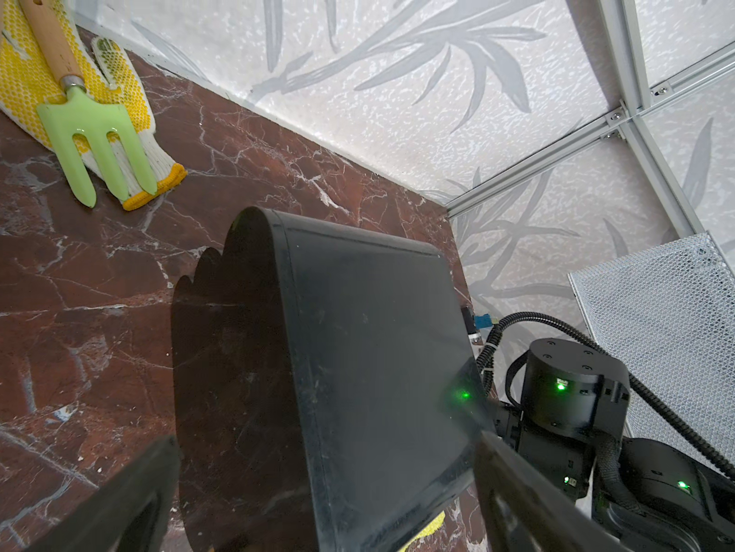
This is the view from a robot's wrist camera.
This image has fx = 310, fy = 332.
If the photo were rotated 360 degrees, which side would the green hand fork near (85, 117) end up on, left or right?
left
With a left-right mirroring error, which side of the gripper would the yellow-dotted glove near (27, 87) show up on in the camera image, left or right?
right
